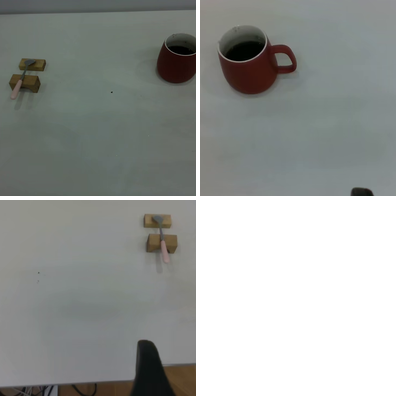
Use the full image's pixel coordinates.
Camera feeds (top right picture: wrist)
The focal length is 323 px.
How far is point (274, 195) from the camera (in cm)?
48.5
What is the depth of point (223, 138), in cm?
53.3
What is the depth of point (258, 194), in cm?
48.6
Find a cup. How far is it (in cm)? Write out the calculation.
Position in the image: (249, 71)
Opposite edges: (233, 27), (272, 84)
Size in the image = sqrt((272 - 233)^2 + (84 - 27)^2) = 69 px
Actual size: about 11.6 cm
Depth = focal length * actual size / size in the image = 323 * 11.6 / 69 = 54.3 cm
